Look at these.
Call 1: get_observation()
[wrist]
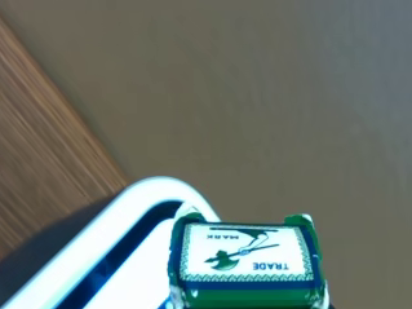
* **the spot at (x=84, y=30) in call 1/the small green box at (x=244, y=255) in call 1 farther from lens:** the spot at (x=84, y=30) in call 1
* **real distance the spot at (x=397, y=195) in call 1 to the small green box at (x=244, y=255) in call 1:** 6.7 inches
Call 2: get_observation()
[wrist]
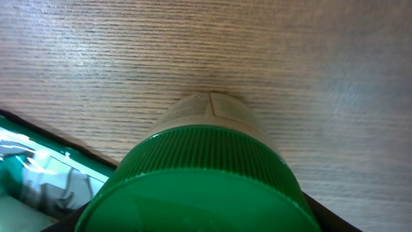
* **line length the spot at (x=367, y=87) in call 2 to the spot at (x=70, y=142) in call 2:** 7.4 inches
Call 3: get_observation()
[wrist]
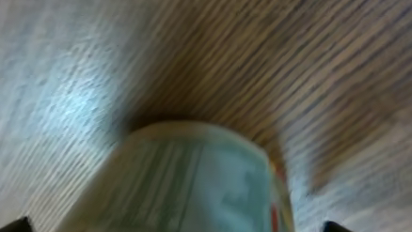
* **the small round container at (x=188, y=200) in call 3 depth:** 2.8 inches
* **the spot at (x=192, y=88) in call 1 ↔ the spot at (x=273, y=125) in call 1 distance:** 1.8 inches
